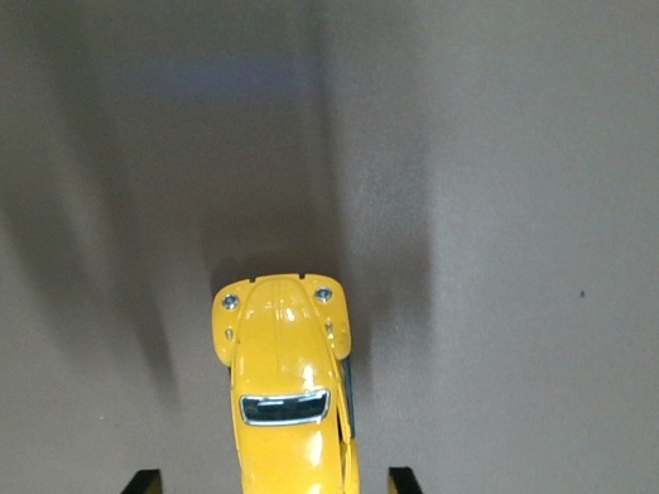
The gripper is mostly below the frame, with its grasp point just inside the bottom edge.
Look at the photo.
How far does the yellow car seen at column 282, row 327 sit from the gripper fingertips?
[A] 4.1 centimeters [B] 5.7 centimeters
[B] 5.7 centimeters
